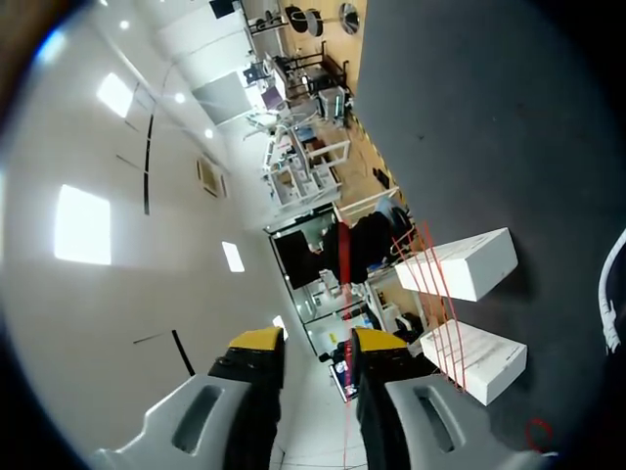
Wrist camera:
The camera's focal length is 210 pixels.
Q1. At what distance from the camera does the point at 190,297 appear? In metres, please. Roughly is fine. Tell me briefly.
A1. Maybe 2.0 m.

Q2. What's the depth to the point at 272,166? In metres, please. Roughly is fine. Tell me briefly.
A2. Approximately 2.6 m.

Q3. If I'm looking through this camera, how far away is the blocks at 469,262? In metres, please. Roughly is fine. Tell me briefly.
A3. Somewhere near 0.2 m.

